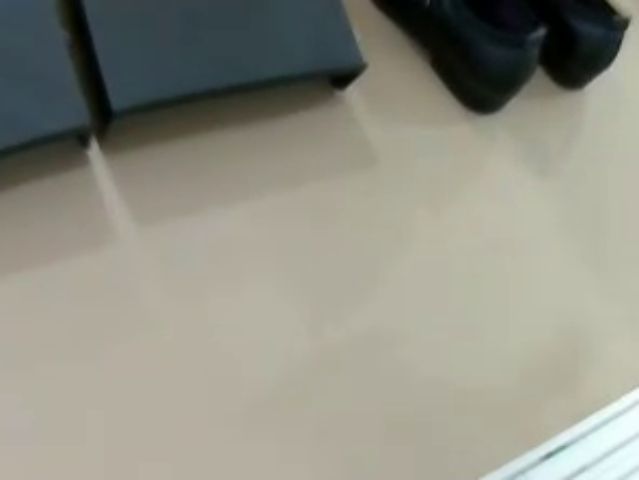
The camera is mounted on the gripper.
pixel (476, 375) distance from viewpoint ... 603 millimetres
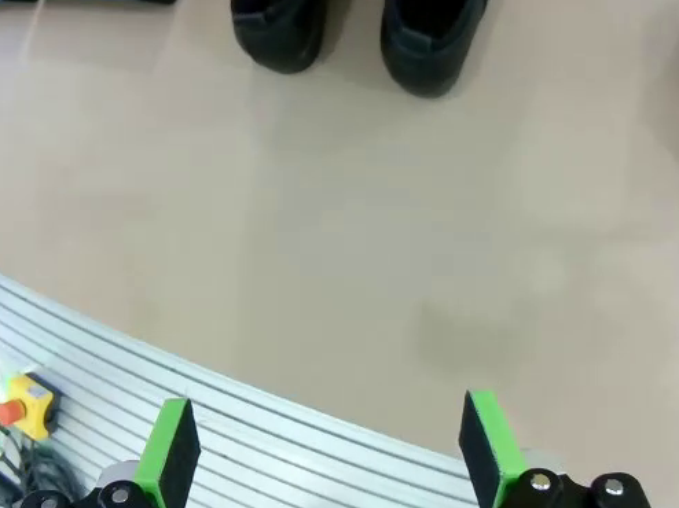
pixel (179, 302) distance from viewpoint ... 470 millimetres
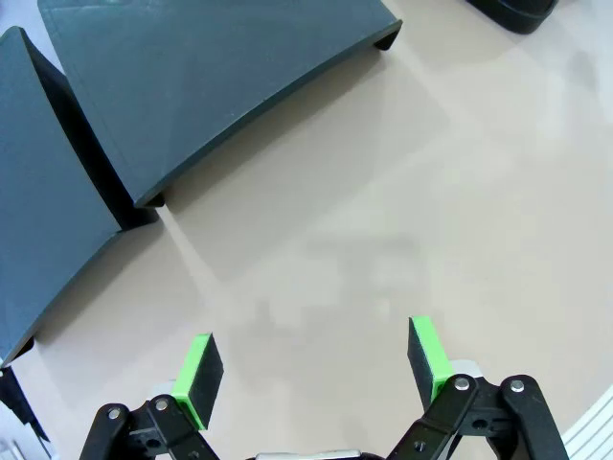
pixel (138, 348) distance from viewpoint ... 264 millimetres
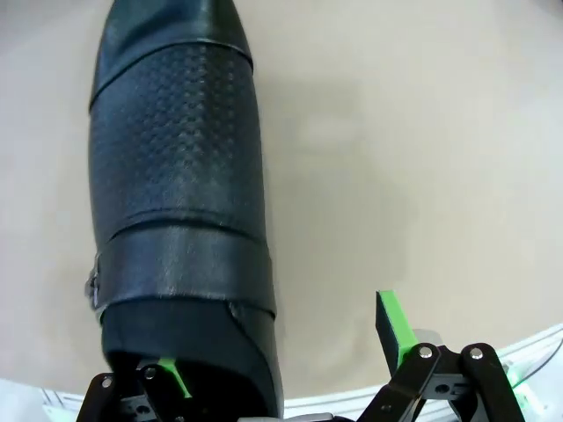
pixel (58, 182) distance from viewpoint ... 164 millimetres
